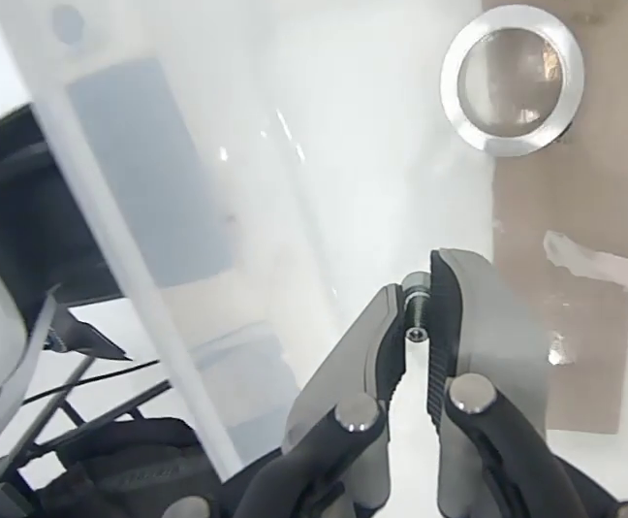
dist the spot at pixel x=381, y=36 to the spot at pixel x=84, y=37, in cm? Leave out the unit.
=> 10.3
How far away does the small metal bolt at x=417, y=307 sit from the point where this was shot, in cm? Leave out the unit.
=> 12.0
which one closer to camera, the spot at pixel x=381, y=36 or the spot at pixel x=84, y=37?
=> spot at pixel x=84, y=37
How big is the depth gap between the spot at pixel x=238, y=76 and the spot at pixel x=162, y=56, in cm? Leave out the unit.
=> 5.2
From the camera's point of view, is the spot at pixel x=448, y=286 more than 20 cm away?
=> No
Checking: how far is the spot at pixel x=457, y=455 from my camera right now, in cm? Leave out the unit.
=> 8.3
